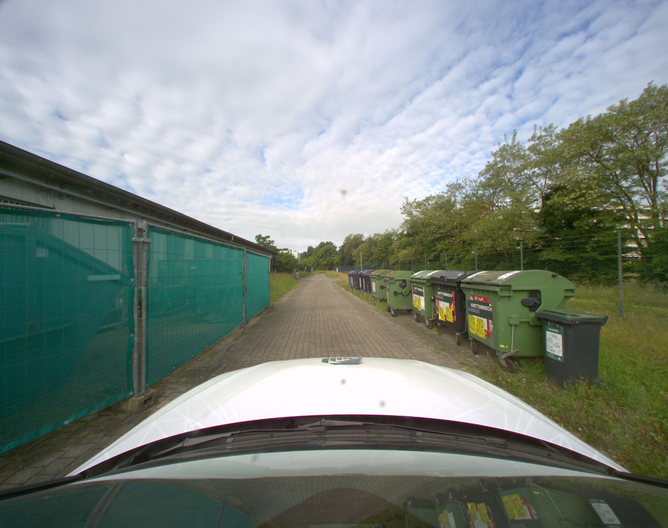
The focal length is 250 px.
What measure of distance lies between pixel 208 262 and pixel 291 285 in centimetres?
1768

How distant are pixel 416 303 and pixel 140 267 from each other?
6.05 metres

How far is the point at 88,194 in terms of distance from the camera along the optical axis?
24.0 feet

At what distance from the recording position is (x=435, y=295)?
5.76 metres

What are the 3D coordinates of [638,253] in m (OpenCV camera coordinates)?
(20.47, -0.58, 17.04)

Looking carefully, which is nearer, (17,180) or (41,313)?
(41,313)

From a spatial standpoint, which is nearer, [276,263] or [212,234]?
[212,234]

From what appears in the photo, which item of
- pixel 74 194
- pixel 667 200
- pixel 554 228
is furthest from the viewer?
pixel 554 228

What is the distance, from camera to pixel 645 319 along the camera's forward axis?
6219 millimetres

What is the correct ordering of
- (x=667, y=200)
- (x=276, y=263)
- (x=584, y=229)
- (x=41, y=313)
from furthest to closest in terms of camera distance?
(x=276, y=263)
(x=584, y=229)
(x=667, y=200)
(x=41, y=313)

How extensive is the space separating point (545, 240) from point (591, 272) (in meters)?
5.64

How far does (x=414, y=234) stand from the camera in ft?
152

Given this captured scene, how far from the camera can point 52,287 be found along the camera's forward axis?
2096 mm

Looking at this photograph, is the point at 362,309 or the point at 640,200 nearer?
the point at 362,309

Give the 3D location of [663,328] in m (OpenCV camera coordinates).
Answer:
(6.17, 1.24, 4.75)

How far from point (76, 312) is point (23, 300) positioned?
1.09ft

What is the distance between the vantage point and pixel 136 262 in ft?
8.76

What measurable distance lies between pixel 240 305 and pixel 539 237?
24421 millimetres

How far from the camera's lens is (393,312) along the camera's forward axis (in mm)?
7866

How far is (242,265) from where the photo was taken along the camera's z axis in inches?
236

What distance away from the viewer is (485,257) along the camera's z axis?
3165 centimetres

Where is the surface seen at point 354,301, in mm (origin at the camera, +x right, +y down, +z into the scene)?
(732, 1792, 11690)

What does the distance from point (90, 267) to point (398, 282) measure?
6.90 metres
